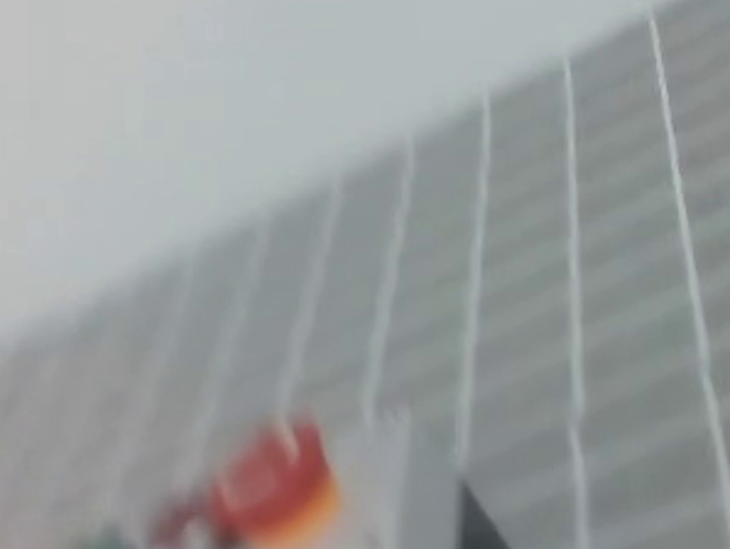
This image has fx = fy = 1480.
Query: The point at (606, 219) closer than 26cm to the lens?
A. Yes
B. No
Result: B
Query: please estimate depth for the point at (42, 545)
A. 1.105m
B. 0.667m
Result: B
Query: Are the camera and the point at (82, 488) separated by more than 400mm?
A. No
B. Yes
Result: B
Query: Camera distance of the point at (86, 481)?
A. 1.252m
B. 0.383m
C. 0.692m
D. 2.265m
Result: C
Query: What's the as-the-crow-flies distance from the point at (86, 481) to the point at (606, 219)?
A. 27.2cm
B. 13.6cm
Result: A
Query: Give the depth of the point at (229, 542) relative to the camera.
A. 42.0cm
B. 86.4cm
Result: A
